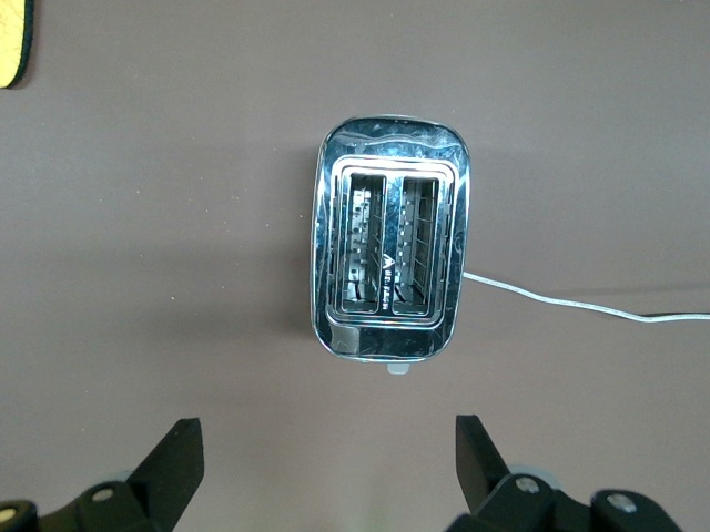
Where along the depth axis is the toaster at (388, 266), counting from the camera?
about 434 mm
Need the farther of the spot at pixel (561, 405) and the spot at pixel (311, 17) from the camera.
the spot at pixel (561, 405)
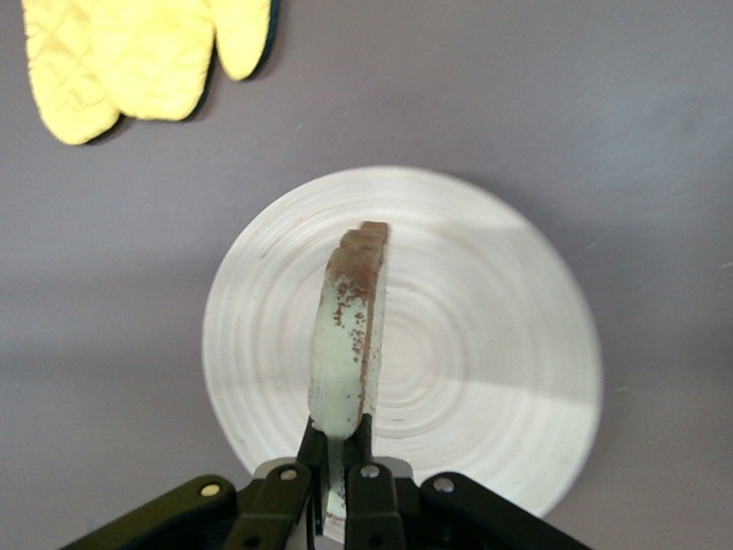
Where along the depth axis is the plate at (481, 345), counting from the camera?
about 330 mm
Need the farther of the toast at (349, 332) and the spot at pixel (441, 154) from the camera.
the spot at pixel (441, 154)
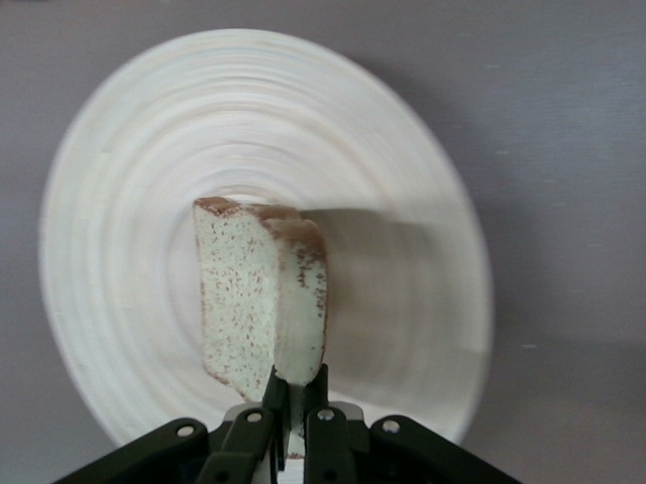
Where along the depth axis is the spot at pixel (190, 385), counting from the camera?
about 282 mm
Need the farther of the toast at (263, 308) and the plate at (131, 202) from the camera.
the plate
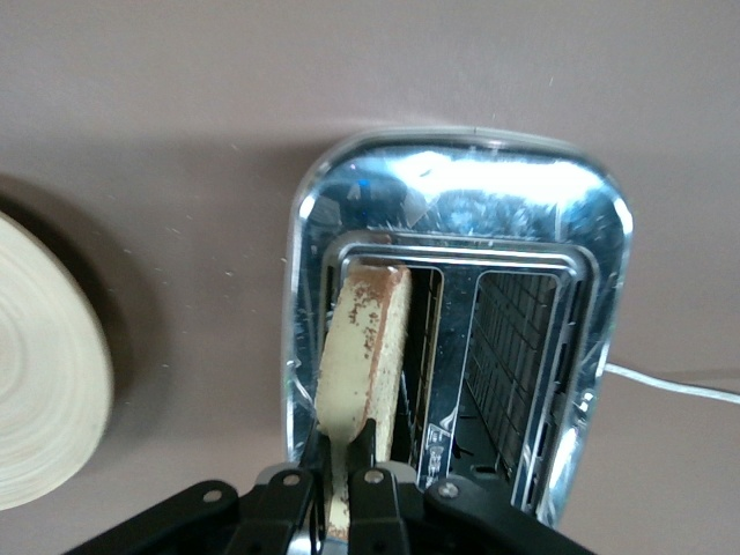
Where along the depth axis is the toast at (364, 335), counting from the camera?
about 156 mm
Need the farther of the spot at pixel (317, 476) and the spot at pixel (485, 394) from the camera.
the spot at pixel (485, 394)
